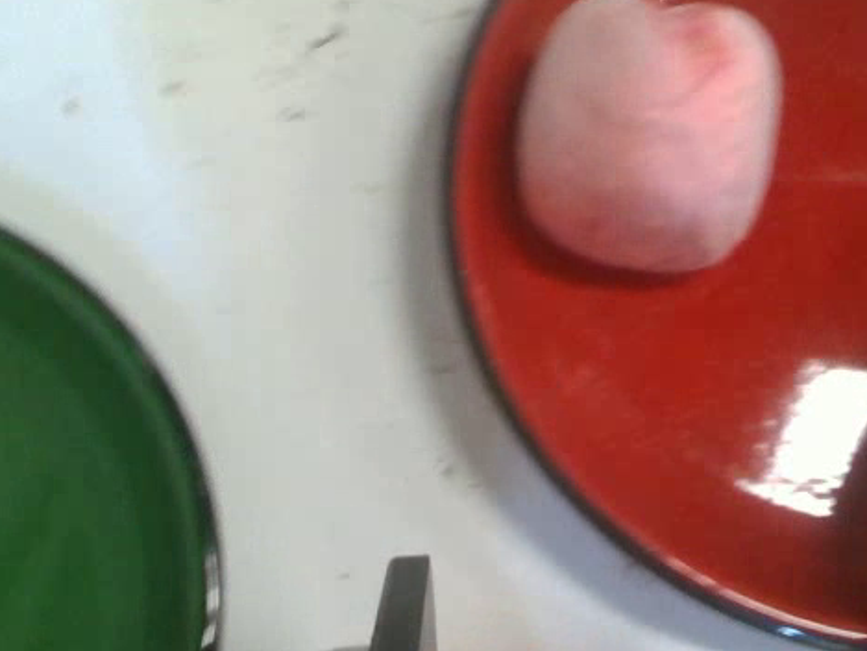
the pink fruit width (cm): 6.6
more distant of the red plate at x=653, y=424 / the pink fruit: red plate
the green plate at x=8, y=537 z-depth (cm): 29.8
